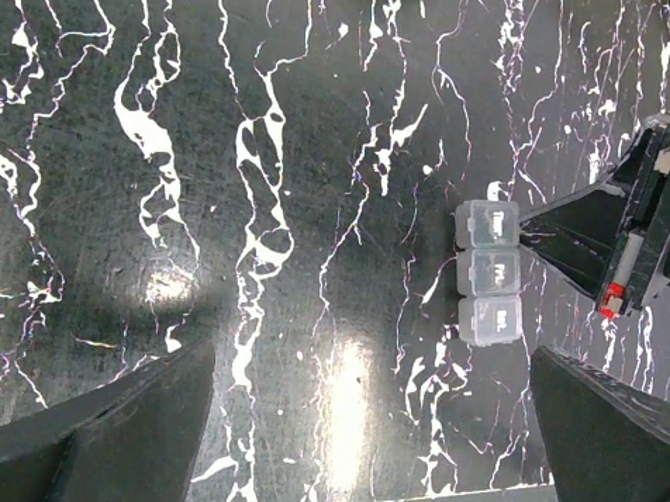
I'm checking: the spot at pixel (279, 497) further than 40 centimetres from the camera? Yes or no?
No

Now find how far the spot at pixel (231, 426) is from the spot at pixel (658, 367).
Around 36.9 centimetres.

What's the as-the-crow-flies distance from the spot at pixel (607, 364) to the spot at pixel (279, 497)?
roughly 27.7 centimetres

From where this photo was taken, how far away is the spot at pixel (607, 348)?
Its depth is about 40.8 centimetres.

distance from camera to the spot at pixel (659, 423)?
That's 8.3 centimetres.

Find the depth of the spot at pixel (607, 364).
Roughly 40.7 centimetres.

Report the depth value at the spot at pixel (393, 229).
I'd estimate 31.3 centimetres.

